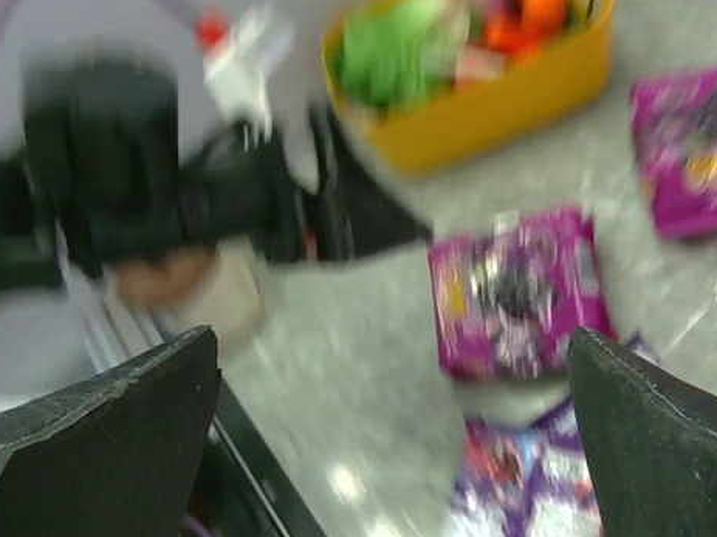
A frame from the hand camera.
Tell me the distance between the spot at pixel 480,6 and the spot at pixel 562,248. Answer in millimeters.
It's about 326 mm.
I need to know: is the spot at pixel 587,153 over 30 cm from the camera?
yes
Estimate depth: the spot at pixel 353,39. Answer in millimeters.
Somewhere near 621 mm.
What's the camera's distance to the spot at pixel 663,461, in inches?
About 3.4 in.
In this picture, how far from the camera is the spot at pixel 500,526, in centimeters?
Close to 47.5 cm.
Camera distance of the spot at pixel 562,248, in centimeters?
About 53.3 cm from the camera.
